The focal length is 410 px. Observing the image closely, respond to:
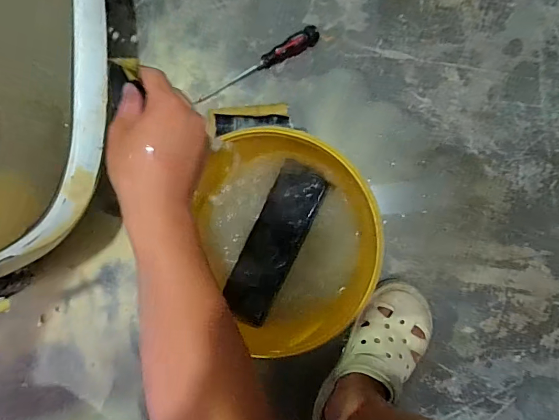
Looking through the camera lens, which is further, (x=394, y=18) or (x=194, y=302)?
(x=394, y=18)

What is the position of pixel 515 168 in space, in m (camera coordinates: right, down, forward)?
(0.379, -0.064, 0.664)

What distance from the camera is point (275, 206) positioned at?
546 mm

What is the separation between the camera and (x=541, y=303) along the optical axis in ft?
2.13

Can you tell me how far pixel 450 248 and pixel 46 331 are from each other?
728mm

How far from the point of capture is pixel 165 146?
0.34 metres

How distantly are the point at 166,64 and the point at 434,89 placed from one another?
0.45m

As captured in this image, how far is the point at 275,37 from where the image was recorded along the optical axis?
702mm

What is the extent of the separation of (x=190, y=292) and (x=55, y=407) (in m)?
0.59

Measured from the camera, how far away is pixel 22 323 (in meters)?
0.72

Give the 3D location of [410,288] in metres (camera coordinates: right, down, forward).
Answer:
(0.206, 0.125, 0.634)

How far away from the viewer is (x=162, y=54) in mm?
720

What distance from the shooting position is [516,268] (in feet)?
2.17

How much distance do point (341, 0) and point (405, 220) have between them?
0.38 meters

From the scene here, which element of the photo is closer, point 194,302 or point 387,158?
point 194,302

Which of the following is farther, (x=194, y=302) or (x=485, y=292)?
(x=485, y=292)

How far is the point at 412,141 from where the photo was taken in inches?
27.31

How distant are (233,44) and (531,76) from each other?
1.592 feet

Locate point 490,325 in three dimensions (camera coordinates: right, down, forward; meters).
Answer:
(0.346, 0.191, 0.657)

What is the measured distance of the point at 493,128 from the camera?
0.67m

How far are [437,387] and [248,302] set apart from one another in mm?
382
